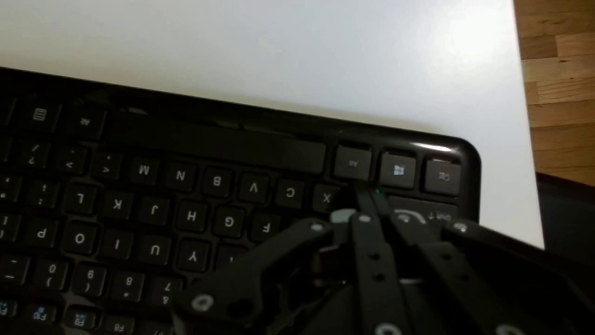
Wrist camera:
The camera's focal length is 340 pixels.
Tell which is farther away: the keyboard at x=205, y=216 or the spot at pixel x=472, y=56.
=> The spot at pixel x=472, y=56
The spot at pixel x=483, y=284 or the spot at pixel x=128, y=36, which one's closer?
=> The spot at pixel x=483, y=284
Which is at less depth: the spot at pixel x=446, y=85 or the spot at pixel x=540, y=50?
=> The spot at pixel x=446, y=85
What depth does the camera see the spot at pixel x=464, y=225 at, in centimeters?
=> 12.1 centimeters
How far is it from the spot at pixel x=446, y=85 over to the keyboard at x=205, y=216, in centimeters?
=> 15.4 centimeters
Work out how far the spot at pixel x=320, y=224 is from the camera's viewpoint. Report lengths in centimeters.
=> 12.1 centimeters
